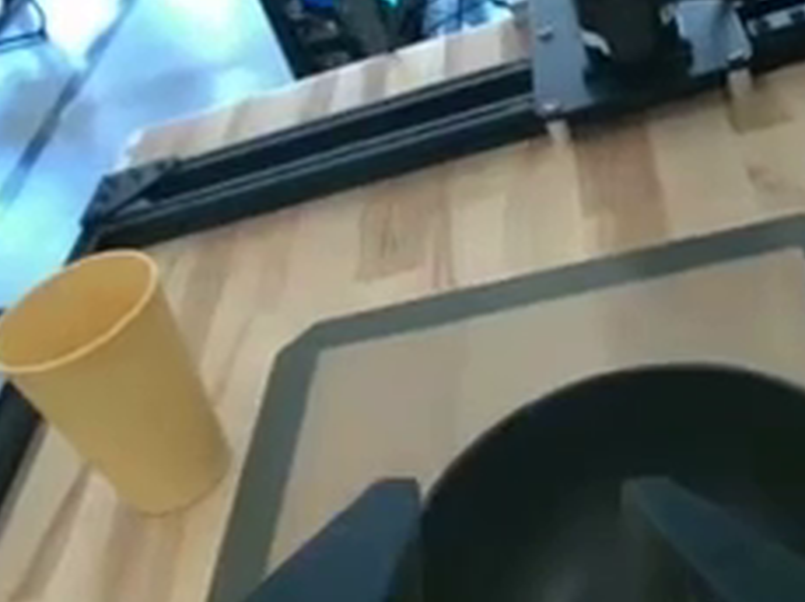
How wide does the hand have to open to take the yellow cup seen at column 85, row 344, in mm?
69 millimetres
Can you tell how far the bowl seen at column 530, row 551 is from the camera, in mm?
402 millimetres
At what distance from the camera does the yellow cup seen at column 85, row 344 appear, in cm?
52.6 centimetres
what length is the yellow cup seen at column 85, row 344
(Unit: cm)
12.2 centimetres
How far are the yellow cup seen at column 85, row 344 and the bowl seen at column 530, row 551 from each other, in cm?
24.2 centimetres
